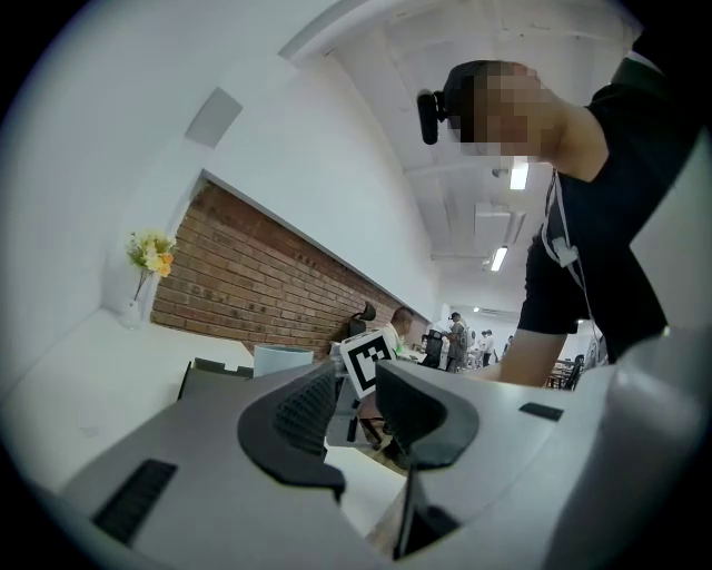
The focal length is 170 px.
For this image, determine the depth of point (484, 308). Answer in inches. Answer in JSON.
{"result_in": 153.7}
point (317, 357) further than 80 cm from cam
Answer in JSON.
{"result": true}
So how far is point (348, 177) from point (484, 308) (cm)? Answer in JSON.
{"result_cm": 473.2}
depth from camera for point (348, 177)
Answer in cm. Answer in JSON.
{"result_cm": 120.1}
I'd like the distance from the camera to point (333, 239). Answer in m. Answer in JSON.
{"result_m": 1.159}
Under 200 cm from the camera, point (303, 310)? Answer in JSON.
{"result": true}
